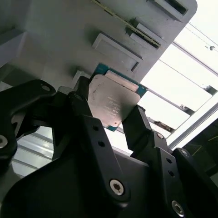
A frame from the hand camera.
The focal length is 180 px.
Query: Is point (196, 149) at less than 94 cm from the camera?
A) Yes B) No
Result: B
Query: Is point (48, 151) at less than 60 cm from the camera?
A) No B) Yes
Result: B
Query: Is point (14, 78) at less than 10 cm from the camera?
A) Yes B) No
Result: B
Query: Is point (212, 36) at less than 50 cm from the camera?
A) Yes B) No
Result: A
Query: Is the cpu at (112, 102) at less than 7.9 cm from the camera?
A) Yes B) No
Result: B
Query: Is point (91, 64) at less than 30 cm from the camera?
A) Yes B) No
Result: A
